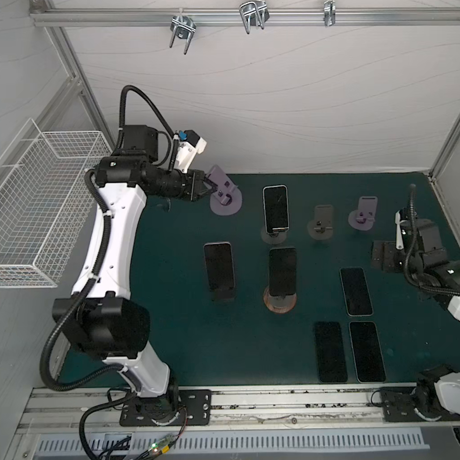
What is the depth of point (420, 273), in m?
0.60
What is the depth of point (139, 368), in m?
0.55
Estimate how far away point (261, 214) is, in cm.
99.1
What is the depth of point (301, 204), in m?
0.99
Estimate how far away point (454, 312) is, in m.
0.54
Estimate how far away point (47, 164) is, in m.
0.80
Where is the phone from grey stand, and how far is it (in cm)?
(365, 342), 84.2 cm
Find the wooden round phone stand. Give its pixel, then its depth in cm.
(284, 305), 90.8 cm
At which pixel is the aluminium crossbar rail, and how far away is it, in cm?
(257, 19), 74.5 cm
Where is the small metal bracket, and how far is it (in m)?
(330, 17), 0.804 m
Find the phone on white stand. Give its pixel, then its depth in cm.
(275, 197), 97.7 cm
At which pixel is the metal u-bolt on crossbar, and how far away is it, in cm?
(254, 11), 79.0 cm
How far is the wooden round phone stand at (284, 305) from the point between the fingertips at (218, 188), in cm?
38.4
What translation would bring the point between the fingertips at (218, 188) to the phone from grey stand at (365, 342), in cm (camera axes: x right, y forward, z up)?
36.7, 7.9, -39.1
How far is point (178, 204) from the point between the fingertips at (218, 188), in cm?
11.2
